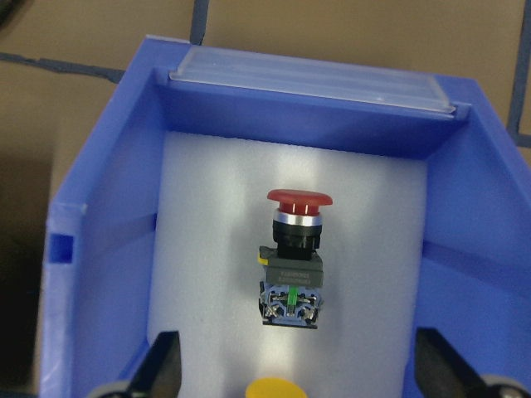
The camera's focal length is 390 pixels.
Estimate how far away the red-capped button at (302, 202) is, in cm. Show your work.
True span ≈ 3.3 cm
Edge pixels: (271, 199), (326, 205)
Span in pixels = √((326 - 271)² + (205 - 199)²) = 55 px
Distance = focal length × true span / span in pixels = 390 × 3.3 / 55 = 23.4 cm
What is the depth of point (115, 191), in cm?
17.0
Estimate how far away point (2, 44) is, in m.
0.268
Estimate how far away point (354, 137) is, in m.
0.242
